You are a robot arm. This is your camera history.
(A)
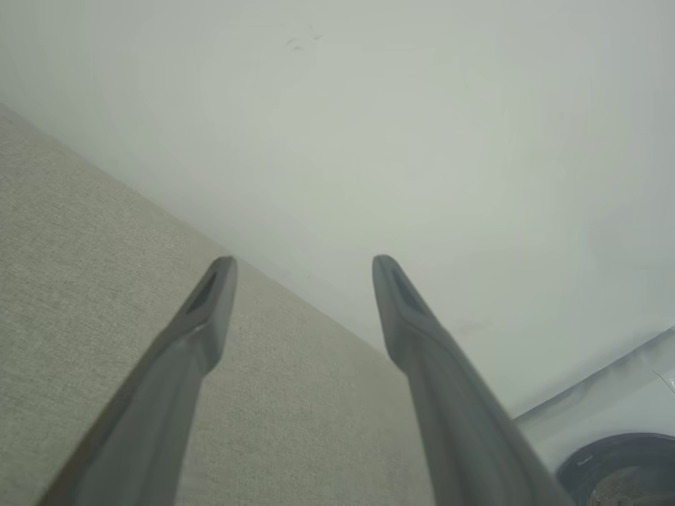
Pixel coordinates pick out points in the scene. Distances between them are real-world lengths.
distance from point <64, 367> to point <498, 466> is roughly 243 mm
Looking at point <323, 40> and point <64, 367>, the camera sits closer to point <64, 367>.
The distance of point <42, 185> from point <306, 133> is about 366 mm.
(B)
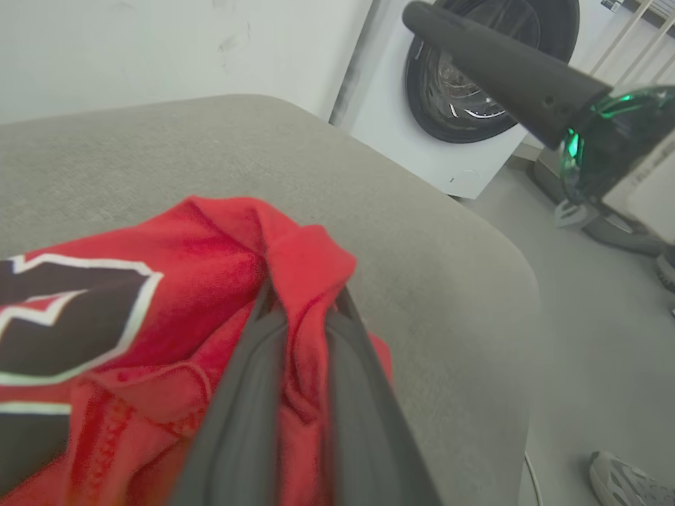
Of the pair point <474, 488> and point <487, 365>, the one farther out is point <487, 365>.
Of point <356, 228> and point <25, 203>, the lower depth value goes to point <25, 203>.
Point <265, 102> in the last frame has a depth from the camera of 507 mm.
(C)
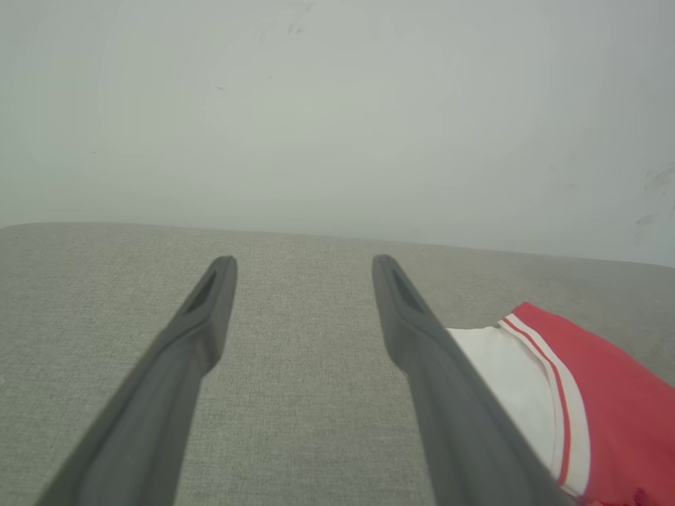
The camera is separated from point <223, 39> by 473 mm.
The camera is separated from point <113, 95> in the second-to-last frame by 480 mm.
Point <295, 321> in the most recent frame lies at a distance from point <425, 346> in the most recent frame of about 241 mm.
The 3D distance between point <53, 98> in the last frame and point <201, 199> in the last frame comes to 266 mm.
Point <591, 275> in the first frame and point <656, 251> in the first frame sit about 166 mm from each other.
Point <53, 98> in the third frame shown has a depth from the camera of 479 mm.
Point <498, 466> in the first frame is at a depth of 53 mm.
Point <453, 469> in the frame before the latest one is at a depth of 212 mm.
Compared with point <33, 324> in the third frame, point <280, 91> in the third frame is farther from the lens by 259 mm.
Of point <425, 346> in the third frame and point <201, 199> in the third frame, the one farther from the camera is point <201, 199> in the third frame.
